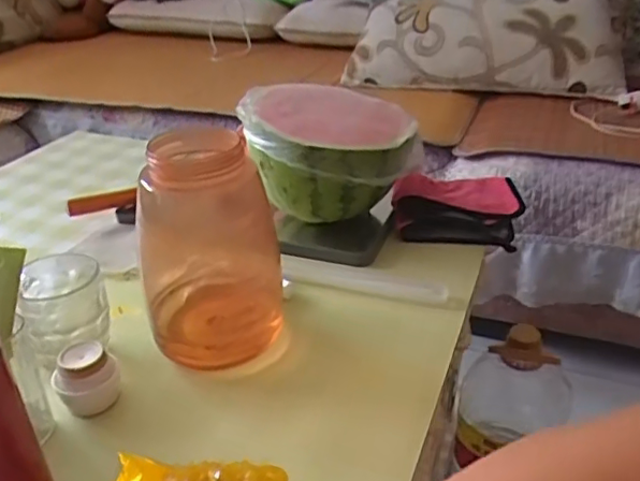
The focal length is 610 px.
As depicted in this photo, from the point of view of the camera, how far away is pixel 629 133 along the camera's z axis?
119.3 centimetres

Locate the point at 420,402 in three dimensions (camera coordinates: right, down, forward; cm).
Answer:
(8.9, 14.3, 54.1)

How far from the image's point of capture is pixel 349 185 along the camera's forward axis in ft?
2.157

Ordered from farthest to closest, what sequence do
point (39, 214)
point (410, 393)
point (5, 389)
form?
point (39, 214) → point (410, 393) → point (5, 389)

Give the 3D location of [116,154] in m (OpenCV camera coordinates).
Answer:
(-0.353, -0.150, 1.064)

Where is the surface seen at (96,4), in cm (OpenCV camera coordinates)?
(-78.7, -82.8, 215.2)

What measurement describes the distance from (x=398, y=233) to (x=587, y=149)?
2.663 ft

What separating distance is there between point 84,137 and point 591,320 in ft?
3.365

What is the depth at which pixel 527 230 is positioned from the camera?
1095 millimetres

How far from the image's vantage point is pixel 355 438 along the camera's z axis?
0.530m

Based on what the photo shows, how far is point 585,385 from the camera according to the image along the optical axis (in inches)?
47.51

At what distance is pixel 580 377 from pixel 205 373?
0.915 metres

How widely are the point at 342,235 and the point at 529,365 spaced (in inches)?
12.04

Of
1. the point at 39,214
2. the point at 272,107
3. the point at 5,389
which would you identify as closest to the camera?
the point at 5,389

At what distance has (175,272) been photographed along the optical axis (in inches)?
25.64

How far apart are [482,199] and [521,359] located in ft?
0.709

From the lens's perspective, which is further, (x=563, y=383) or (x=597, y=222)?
(x=597, y=222)

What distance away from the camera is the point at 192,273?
0.647 meters

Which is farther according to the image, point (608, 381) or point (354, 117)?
point (608, 381)

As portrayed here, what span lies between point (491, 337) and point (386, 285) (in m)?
0.752

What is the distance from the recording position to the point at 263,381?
0.539m

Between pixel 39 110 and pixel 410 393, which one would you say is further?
pixel 39 110

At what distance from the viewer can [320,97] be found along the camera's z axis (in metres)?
0.732
